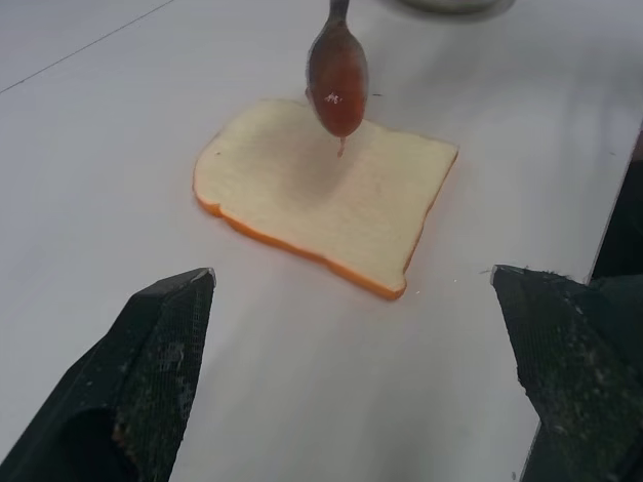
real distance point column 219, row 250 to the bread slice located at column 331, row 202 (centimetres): 6.4
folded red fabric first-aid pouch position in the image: folded red fabric first-aid pouch not visible
